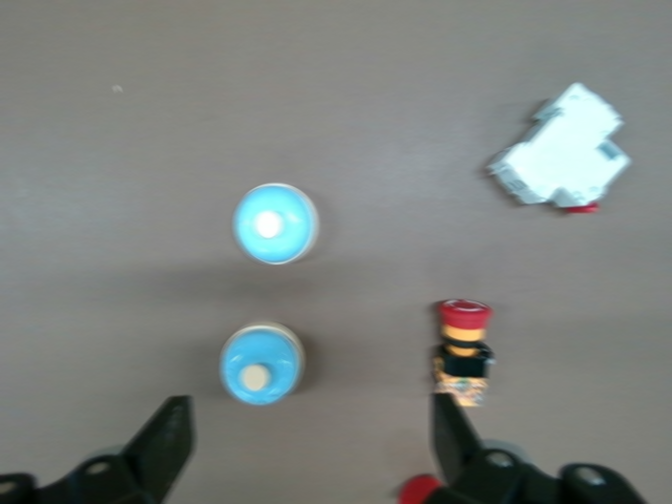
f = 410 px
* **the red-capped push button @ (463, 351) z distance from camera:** 12.1 inches
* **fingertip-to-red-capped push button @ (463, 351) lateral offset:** 4.2 inches right
